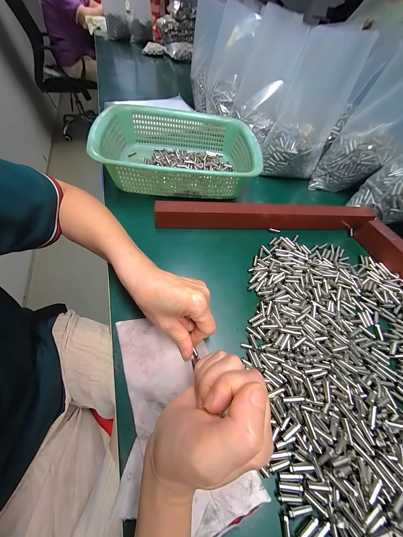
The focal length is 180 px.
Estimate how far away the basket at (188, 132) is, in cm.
35.8
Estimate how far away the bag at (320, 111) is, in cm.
35.6
